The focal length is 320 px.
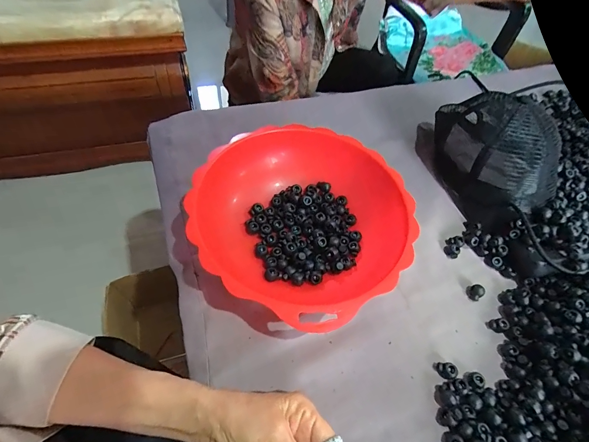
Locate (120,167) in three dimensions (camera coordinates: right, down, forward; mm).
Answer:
(-631, -192, 1175)

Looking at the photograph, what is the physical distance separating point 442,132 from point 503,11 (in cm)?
96.8

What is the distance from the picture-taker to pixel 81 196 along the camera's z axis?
1.212m

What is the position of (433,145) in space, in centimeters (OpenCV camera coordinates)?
(23.1, -12.5, 53.7)

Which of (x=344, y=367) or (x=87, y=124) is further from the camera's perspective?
(x=87, y=124)

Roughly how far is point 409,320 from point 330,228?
5.44 inches

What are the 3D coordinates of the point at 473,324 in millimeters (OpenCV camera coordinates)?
(206, 119, 373)

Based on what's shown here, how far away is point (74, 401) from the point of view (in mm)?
262

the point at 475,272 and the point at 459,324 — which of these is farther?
the point at 475,272

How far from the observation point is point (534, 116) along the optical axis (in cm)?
42.4

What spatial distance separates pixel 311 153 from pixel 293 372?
0.255 meters

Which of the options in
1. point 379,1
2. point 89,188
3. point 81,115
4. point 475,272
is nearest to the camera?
point 475,272

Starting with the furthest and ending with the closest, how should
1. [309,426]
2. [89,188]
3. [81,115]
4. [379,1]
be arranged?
1. [89,188]
2. [379,1]
3. [81,115]
4. [309,426]

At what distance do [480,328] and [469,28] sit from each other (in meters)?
1.261

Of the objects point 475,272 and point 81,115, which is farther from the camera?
point 81,115

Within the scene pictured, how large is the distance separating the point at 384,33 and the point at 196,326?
1.164 meters

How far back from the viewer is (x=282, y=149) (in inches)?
15.98

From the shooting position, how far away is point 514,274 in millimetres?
404

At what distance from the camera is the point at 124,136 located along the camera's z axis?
1067 millimetres

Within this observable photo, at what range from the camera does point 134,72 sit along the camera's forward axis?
89.7 centimetres

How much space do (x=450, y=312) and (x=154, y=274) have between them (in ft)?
2.055

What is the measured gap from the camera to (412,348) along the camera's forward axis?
0.348 meters

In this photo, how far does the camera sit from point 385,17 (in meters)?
1.094
